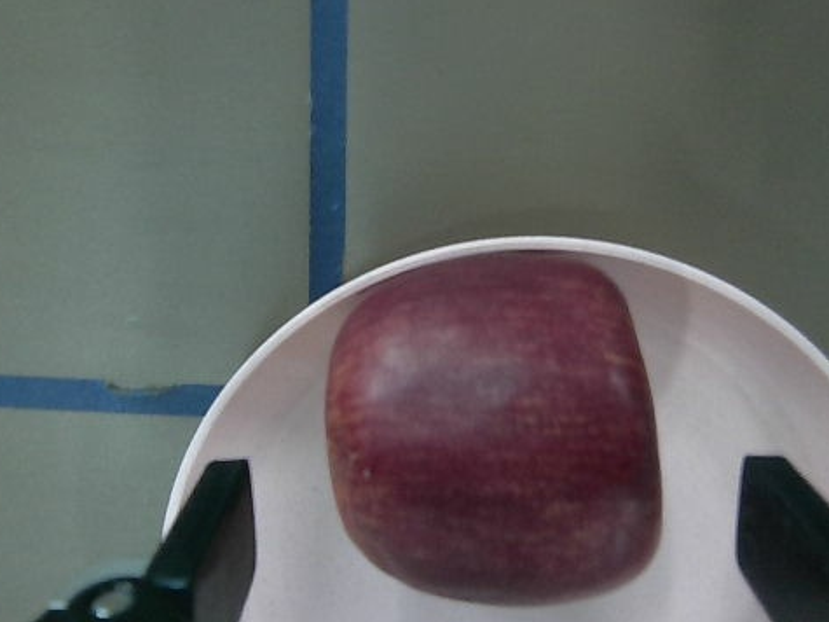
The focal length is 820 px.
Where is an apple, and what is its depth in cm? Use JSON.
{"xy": [487, 414], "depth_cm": 14.9}
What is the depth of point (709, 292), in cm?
19.7
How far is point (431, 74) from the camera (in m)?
0.214
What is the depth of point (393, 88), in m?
0.216
